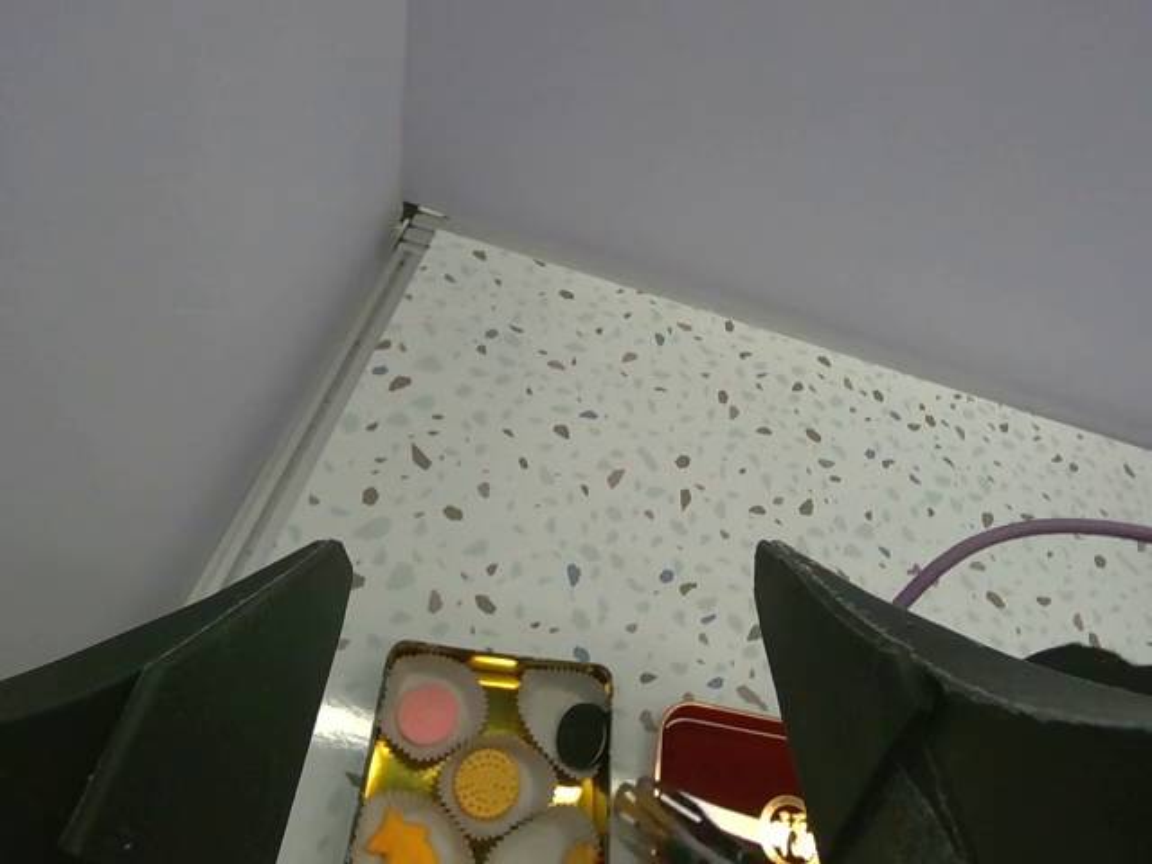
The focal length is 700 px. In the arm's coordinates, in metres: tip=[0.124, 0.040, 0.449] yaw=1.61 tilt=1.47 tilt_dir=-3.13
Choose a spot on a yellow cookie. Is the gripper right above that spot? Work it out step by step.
Yellow cookie: pixel (486, 783)
Where the gripper would land: (442, 820)
Offset right in the image ≈ 0.029 m
Offset up in the image ≈ 0.024 m
Image right, in the arm's axes = (cos(yaw), sin(yaw)) = (cos(1.61), sin(1.61)) = (-0.039, 0.999)
Image up, in the arm's axes = (-sin(yaw), cos(yaw)) = (-0.999, -0.039)
Move = offset right × image right + offset up × image up = 0.029 × (-0.039, 0.999) + 0.024 × (-0.999, -0.039) = (-0.025, 0.028) m
New position = tip + move = (0.124, 0.040) + (-0.025, 0.028) = (0.099, 0.068) m
Distance to move = √((-0.025)² + 0.028²) = 0.038 m
Lined up (within 0.02 m)? 0.038 ≥ 0.02, so no
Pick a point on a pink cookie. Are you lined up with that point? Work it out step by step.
Pink cookie: pixel (429, 710)
Where the gripper would land: (442, 820)
Offset right in the image ≈ -0.018 m
Offset up in the image ≈ 0.075 m
Image right, in the arm's axes = (cos(yaw), sin(yaw)) = (cos(1.61), sin(1.61)) = (-0.039, 0.999)
Image up, in the arm's axes = (-sin(yaw), cos(yaw)) = (-0.999, -0.039)
Move = offset right × image right + offset up × image up = -0.018 × (-0.039, 0.999) + 0.075 × (-0.999, -0.039) = (-0.074, -0.021) m
New position = tip + move = (0.124, 0.040) + (-0.074, -0.021) = (0.050, 0.019) m
Distance to move = √((-0.074)² + (-0.021)²) = 0.077 m
Lined up (within 0.02 m)? 0.077 ≥ 0.02, so no
